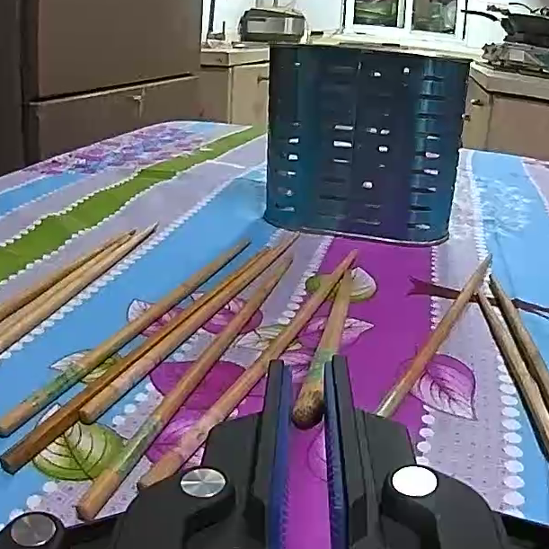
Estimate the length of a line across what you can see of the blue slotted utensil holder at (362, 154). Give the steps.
Actual size ≈ 14.3 cm
Opposite edges: (268, 134), (458, 152)
Apparent size = √((458 − 268)² + (152 − 134)²) = 191 px
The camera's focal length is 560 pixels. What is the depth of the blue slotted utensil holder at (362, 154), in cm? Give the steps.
Distance from the camera = focal length × actual size / apparent size = 560 × 14.3 / 191 = 41.9 cm
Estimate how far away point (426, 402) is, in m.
0.23
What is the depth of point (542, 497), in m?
0.17
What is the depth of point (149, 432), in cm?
19.4
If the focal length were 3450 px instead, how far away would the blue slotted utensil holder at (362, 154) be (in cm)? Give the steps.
Distance from the camera = focal length × actual size / apparent size = 3450 × 14.3 / 191 = 258.3 cm
